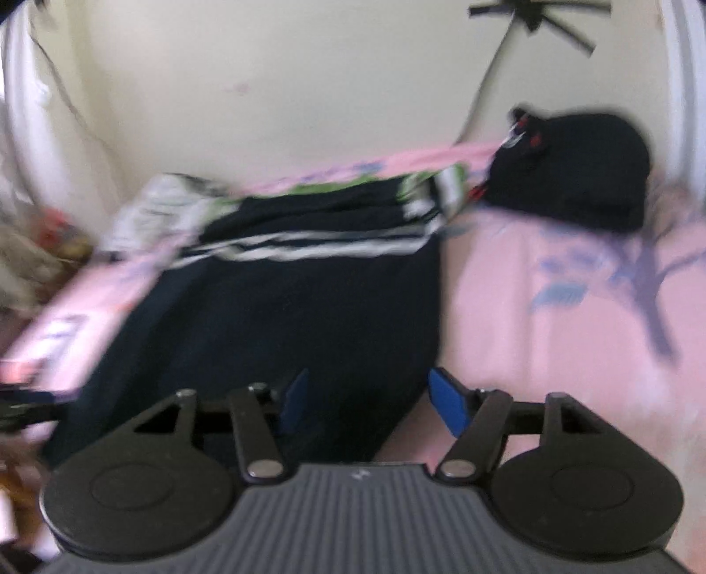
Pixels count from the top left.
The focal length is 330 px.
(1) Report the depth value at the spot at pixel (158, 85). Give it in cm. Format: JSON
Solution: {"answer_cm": 55.6}
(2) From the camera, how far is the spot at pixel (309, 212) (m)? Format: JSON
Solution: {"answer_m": 0.384}
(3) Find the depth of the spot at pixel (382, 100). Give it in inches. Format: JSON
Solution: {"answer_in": 19.7}
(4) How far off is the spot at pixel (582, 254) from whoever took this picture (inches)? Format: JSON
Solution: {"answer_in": 9.1}
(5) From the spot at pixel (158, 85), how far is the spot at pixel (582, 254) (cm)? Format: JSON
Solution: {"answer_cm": 88.2}
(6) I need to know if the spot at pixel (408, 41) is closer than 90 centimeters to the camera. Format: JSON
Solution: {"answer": true}
